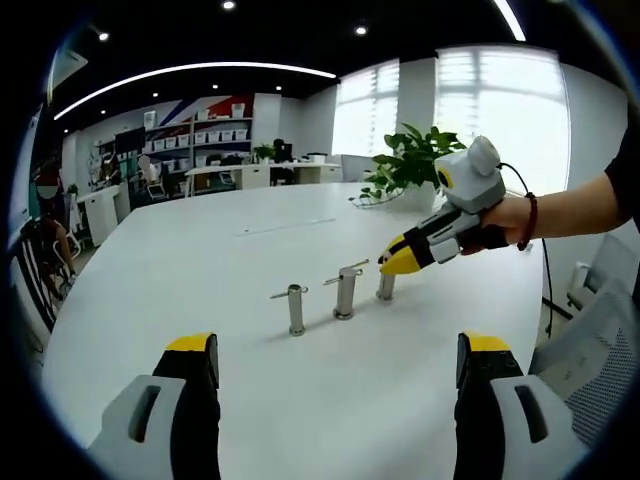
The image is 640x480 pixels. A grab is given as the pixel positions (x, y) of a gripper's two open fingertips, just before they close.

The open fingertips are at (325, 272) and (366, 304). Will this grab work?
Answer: Yes

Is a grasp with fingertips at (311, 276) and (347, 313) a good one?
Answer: No

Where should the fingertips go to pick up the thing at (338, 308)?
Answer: [[318, 288], [368, 294]]

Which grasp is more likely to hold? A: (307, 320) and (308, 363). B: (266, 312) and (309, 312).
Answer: B

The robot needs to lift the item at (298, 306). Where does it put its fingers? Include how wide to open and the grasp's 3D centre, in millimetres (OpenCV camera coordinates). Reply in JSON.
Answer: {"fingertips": [[271, 319], [310, 308]], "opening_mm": 44, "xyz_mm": [-43, 73, 208]}

